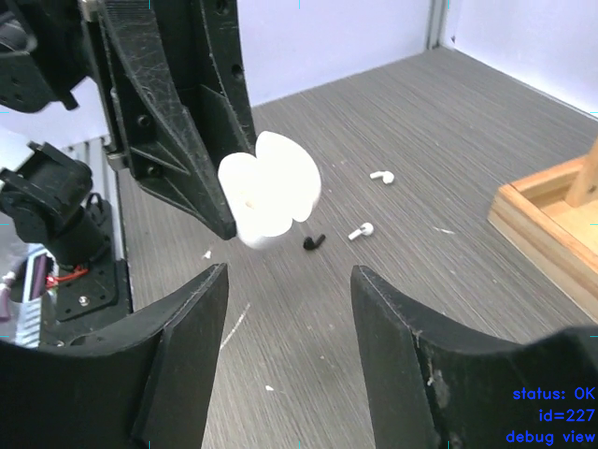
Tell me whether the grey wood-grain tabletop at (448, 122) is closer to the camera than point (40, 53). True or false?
false
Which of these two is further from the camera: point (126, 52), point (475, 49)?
point (475, 49)
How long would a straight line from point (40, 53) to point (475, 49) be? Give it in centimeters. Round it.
78 cm
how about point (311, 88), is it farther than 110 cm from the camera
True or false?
false
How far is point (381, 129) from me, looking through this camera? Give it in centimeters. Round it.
60 cm
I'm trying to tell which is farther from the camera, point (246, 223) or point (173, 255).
point (173, 255)
